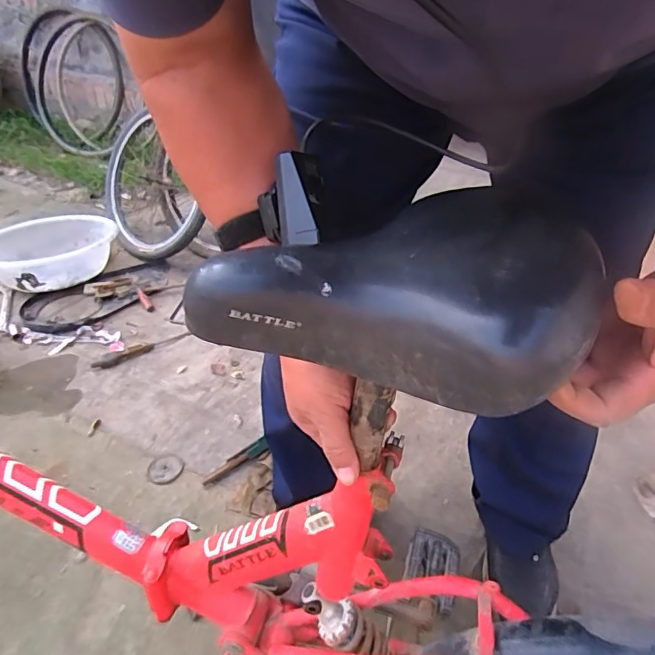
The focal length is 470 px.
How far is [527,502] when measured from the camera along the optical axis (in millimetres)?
651

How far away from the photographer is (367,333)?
0.26 meters

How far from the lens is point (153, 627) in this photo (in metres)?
0.68

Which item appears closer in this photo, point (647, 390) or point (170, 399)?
point (647, 390)

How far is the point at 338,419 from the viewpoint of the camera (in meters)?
0.36

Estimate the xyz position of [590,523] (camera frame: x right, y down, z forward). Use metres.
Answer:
(0.428, 0.315, 0.765)

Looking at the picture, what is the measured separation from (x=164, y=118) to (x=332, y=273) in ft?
0.56

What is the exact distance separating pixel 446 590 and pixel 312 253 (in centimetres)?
40.1

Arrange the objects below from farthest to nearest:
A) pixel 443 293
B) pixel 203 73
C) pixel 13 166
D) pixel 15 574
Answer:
pixel 13 166 > pixel 15 574 > pixel 203 73 > pixel 443 293

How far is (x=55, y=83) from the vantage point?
83.84 inches

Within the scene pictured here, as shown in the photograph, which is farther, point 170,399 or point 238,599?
point 170,399

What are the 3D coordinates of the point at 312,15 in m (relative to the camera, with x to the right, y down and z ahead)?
(-0.014, -0.285, 0.410)

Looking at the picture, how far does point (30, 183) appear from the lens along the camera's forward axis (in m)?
1.84

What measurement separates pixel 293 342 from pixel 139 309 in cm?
111.4

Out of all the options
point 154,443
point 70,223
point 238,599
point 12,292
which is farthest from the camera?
point 70,223

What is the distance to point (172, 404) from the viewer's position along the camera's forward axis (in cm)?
98.5

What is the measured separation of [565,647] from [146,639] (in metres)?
0.51

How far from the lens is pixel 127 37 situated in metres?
0.30

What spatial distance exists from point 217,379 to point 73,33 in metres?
1.94

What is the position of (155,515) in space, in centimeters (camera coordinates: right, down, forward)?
(-26.8, 29.2, 80.4)

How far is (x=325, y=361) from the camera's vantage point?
0.934 feet

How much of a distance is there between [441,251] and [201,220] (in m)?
1.20

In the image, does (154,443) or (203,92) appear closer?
(203,92)
